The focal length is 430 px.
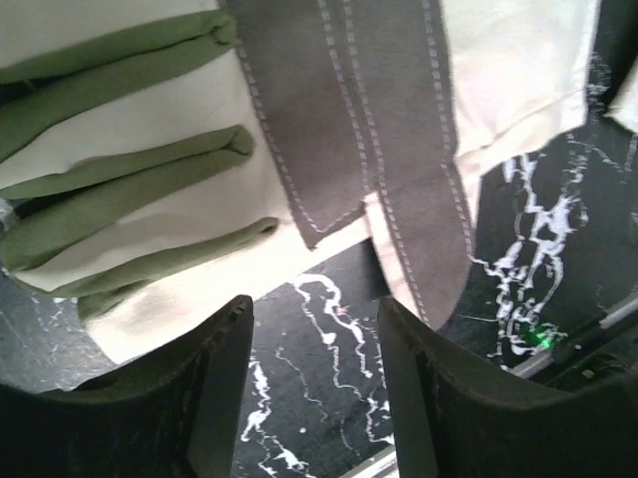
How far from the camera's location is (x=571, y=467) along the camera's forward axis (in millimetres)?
40

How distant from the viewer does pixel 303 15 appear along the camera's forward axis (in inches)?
5.83

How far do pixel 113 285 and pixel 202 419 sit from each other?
0.09 m

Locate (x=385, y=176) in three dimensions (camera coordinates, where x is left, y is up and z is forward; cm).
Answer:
(-2.8, 2.6, 18.1)

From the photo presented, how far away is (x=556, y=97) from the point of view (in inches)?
7.88

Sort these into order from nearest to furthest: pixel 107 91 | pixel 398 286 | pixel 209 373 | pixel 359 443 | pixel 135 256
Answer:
1. pixel 209 373
2. pixel 107 91
3. pixel 135 256
4. pixel 398 286
5. pixel 359 443

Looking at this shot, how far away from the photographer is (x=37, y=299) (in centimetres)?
16.2

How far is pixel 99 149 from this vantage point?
0.462 feet

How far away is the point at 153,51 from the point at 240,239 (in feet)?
0.23

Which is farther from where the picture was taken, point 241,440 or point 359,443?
point 359,443

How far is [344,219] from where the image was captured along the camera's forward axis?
0.615 ft

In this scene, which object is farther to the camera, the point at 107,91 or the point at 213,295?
the point at 213,295

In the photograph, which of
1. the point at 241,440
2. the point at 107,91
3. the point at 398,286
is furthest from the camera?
the point at 241,440

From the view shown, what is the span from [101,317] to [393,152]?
131 millimetres

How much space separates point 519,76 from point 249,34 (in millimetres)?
118

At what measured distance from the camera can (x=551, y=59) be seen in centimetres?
19.2

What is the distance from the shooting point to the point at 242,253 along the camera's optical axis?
0.17 metres

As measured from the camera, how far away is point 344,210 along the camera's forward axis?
18.5cm

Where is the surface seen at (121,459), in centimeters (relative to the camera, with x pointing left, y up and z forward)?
(2.6, -2.9, 5.6)

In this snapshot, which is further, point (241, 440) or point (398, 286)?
point (241, 440)

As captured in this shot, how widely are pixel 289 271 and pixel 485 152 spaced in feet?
0.34

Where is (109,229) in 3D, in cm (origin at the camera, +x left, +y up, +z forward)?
(7.4, 0.3, 15.1)

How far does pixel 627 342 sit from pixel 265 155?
29.8 centimetres
